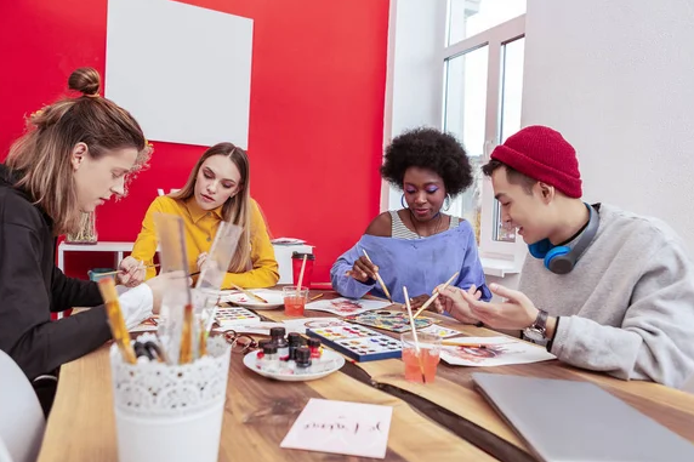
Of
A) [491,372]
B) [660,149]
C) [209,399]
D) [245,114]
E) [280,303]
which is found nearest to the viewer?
[209,399]

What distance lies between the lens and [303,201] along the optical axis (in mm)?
3483

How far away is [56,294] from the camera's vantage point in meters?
1.53

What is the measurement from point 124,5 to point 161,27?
0.22 metres

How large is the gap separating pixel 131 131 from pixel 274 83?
2.15 meters

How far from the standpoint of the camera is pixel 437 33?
12.8ft

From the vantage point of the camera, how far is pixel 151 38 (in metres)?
2.89

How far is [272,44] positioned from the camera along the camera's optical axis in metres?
3.35

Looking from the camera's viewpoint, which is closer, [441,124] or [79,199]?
[79,199]

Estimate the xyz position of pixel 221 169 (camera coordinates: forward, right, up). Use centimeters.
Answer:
(229, -58, 29)

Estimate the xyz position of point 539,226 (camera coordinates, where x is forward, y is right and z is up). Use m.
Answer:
(1.40, 0.54, 0.01)

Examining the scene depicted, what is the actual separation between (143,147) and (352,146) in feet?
7.73

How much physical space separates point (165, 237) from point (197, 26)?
288 cm

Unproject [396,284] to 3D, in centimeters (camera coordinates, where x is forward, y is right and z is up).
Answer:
(216, 21, -23)

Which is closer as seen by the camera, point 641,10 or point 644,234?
point 644,234

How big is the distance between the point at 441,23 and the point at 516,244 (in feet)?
6.42

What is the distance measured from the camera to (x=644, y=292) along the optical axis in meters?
1.19

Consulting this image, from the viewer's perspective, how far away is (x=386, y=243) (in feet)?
7.32

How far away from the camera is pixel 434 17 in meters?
3.86

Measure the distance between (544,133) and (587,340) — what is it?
0.57 meters

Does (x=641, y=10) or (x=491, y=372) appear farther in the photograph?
(x=641, y=10)

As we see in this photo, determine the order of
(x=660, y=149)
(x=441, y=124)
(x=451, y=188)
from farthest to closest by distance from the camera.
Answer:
(x=441, y=124) → (x=451, y=188) → (x=660, y=149)

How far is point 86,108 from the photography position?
1.28m
